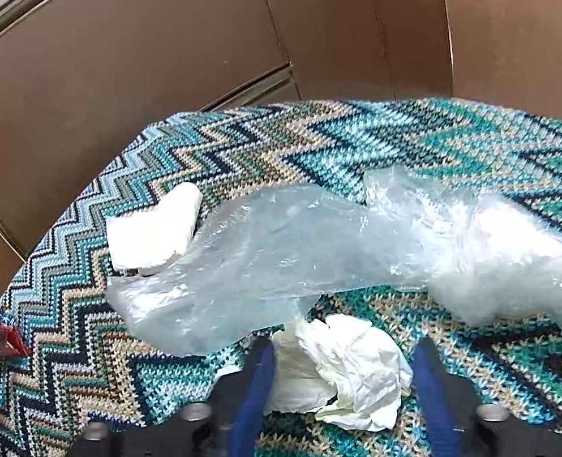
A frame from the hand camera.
**Question:** Compute the depth of the folded white tissue @ (154, 232) in camera coordinates.
**Answer:** Roughly 8.5 inches

**Question:** From the camera's point of view, is the crumpled white tissue @ (347, 372) or the spot at (92, 306) farther away?
**Answer:** The spot at (92, 306)

**Question:** Can you measure the crumpled white tissue @ (347, 372) to the folded white tissue @ (154, 232)?
**Answer:** Roughly 6.2 inches

**Question:** Looking at this photo, what's the depth of the spot at (466, 118)?
**Answer:** Roughly 8.2 inches

**Question:** How far are the spot at (529, 304) and the spot at (375, 380) from each other?
**Answer:** Roughly 2.3 inches

**Question:** Depth to the spot at (529, 304), please.
**Answer:** Roughly 3.7 inches

**Question:** Which is nearer to the camera, would you say: the spot at (94, 169) or the spot at (365, 292)?
**Answer:** The spot at (365, 292)

**Question:** Who is nearer to the camera, the spot at (120, 418) or the spot at (375, 380)?
**Answer:** The spot at (375, 380)

